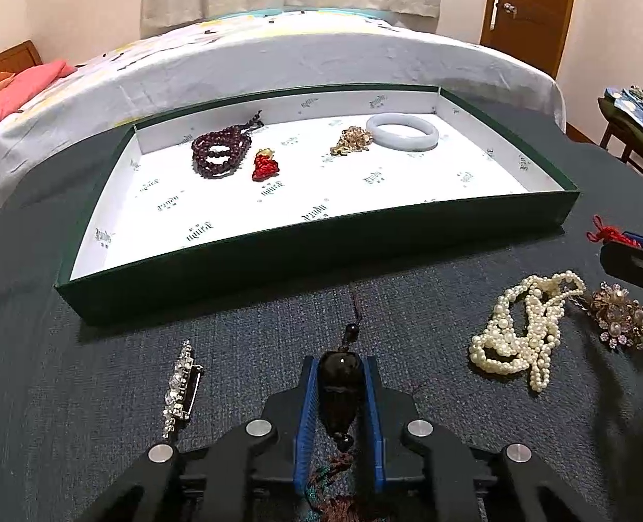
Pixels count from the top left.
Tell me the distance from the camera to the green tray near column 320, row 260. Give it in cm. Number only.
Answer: 15.4
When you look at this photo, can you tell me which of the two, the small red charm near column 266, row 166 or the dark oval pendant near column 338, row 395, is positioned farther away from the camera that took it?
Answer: small red charm
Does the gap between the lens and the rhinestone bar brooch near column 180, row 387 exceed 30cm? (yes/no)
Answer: No
